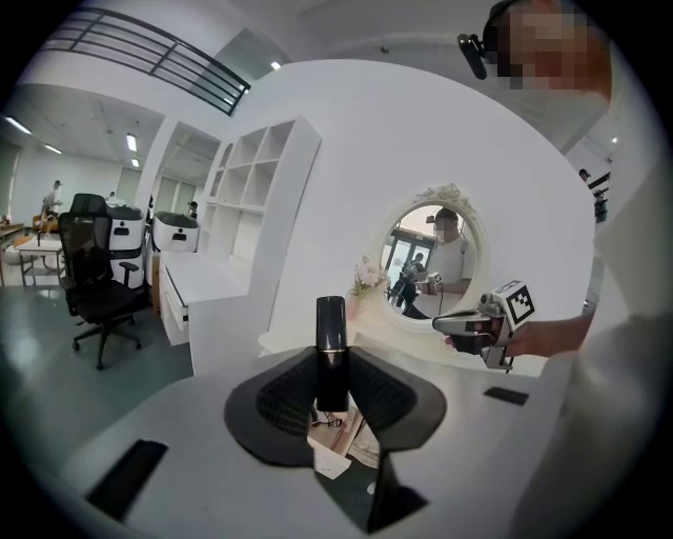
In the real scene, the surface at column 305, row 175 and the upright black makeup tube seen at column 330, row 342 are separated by 112.6 centimeters, point to point.
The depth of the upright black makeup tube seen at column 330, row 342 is 10.6 centimeters.
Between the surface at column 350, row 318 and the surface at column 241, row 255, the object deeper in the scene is the surface at column 241, row 255.
